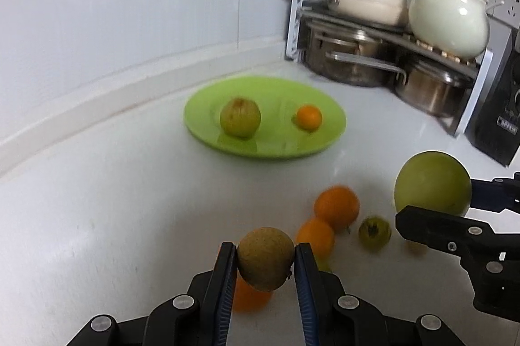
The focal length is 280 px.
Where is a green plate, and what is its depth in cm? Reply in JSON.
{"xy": [279, 97], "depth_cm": 42.1}
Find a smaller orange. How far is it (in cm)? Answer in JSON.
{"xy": [317, 233], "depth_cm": 20.7}
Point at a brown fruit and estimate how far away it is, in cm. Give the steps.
Pixel: (264, 249)
Opposite edges: (266, 227), (266, 291)
Size in pixels = 291 − 227 = 64 px
Physical size ≈ 2.7 cm
Distance from the camera = focal length × physical size / size in pixels = 280 × 2.7 / 64 = 11.8 cm
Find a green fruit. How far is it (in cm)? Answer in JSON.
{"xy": [431, 180], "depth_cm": 12.5}
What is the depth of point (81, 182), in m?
0.26
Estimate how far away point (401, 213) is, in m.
0.13
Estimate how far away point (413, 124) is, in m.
0.41
